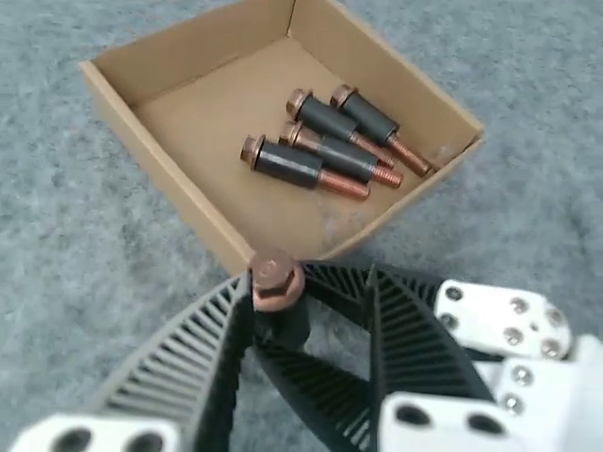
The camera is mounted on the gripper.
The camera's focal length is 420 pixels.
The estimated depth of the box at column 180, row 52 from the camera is 26.0 cm.
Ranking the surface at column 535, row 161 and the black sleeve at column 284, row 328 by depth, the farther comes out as the surface at column 535, row 161.
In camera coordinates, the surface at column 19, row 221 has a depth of 21.6 cm.
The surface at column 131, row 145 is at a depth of 22.8 cm.
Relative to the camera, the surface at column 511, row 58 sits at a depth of 33.5 cm.
